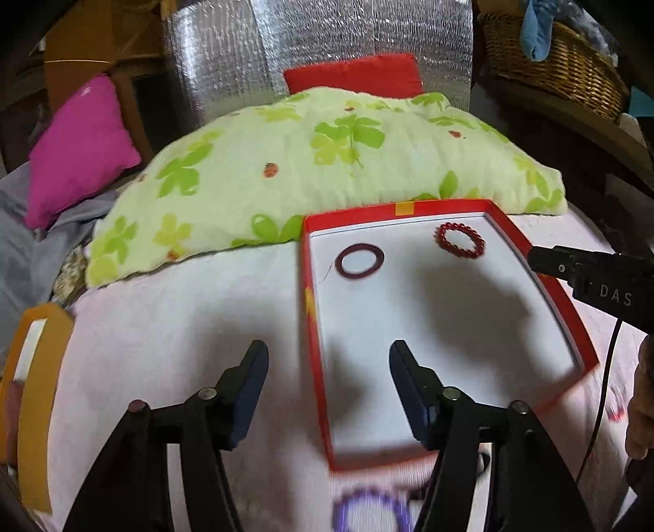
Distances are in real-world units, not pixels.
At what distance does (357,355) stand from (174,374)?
178 mm

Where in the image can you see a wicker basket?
[551,61]

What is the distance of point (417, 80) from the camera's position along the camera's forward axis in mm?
565

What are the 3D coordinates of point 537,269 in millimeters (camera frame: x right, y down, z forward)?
(157, -9, 139)

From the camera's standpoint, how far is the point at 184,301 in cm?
26.6

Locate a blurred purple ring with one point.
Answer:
[367,507]

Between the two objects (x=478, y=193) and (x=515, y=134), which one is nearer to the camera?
(x=478, y=193)

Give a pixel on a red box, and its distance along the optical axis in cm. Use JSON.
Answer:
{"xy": [313, 327], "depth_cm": 20.2}

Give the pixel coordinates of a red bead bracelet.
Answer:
(459, 240)

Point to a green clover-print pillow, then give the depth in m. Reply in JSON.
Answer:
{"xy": [327, 164], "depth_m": 0.273}

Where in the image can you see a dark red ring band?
(359,260)

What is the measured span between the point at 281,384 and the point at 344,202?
0.21 m

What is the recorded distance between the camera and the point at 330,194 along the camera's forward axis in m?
0.28

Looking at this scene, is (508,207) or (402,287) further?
(508,207)

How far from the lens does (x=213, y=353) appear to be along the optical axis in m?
0.22

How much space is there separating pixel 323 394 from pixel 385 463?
7.1 cm

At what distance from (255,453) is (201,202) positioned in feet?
0.91

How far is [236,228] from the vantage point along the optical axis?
284 mm

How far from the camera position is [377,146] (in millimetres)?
277

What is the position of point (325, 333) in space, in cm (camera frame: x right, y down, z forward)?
(-0.2, 4.6, 21.7)

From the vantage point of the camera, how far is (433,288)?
0.771 feet

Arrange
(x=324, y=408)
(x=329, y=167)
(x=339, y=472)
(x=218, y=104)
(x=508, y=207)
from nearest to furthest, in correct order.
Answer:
1. (x=339, y=472)
2. (x=324, y=408)
3. (x=329, y=167)
4. (x=508, y=207)
5. (x=218, y=104)

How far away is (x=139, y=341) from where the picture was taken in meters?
0.23
